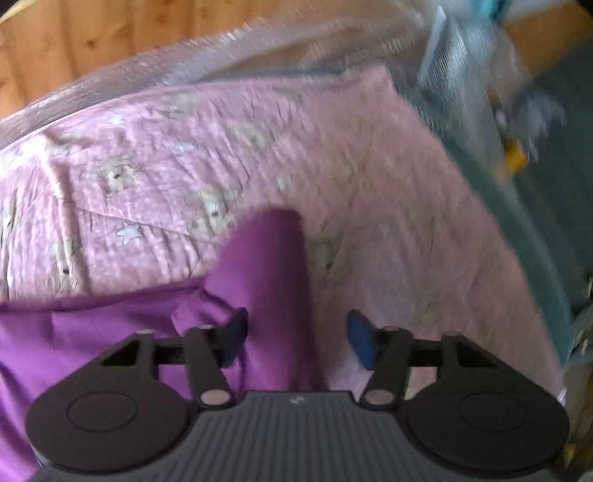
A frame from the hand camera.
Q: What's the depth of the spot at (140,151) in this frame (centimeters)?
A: ~27.3 centimeters
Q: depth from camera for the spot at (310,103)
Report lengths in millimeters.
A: ~381 millimeters
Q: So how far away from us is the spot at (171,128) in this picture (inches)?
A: ~11.7 inches
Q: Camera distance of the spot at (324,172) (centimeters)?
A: ~32.0 centimeters
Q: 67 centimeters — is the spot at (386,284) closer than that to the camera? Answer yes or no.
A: yes
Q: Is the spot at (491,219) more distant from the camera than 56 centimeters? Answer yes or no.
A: no
